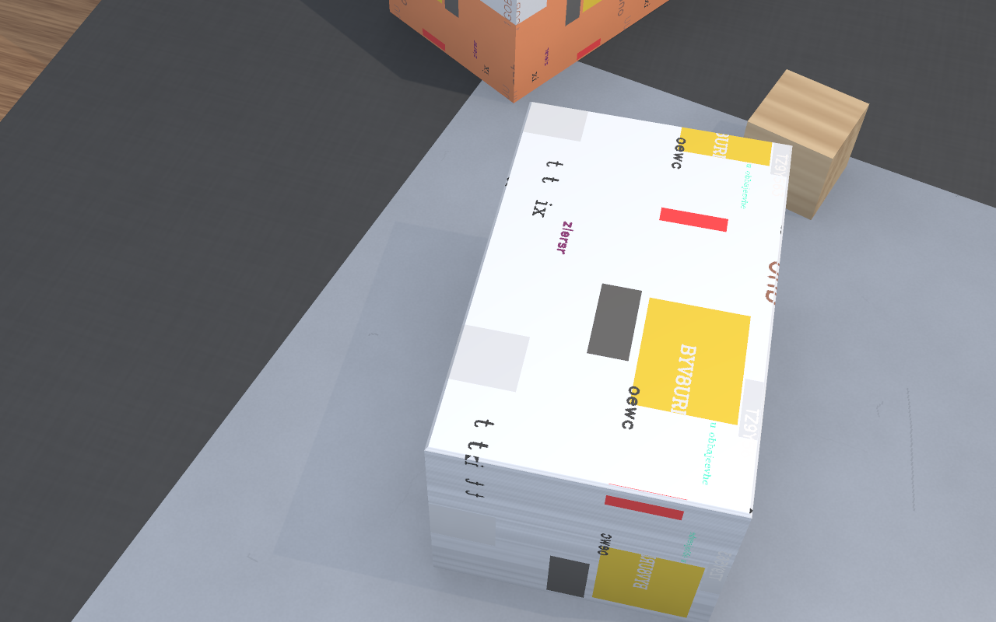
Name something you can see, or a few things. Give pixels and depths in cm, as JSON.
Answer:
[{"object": "block", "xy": [811, 134], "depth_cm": 38.8}]

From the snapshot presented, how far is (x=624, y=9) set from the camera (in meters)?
0.454

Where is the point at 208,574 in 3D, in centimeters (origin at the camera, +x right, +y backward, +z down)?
(-8.1, -32.7, 7.4)

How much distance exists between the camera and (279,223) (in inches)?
15.89

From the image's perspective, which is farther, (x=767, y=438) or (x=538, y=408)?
(x=767, y=438)

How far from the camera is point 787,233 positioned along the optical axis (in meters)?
0.403

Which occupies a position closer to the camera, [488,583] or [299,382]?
[488,583]

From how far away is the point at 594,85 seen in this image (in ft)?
1.461

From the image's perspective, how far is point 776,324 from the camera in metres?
0.380

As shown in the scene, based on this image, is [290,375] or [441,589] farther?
[290,375]

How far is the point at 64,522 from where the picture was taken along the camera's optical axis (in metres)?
0.336

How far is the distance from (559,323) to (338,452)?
0.092 metres

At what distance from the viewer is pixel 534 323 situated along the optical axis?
11.64 inches

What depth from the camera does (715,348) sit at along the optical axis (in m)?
0.292

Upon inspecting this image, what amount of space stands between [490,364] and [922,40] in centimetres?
27.3

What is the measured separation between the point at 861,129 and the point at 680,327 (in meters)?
0.180

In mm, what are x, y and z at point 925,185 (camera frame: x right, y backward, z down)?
(153, -417, -45)

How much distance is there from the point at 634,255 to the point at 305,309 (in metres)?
0.124
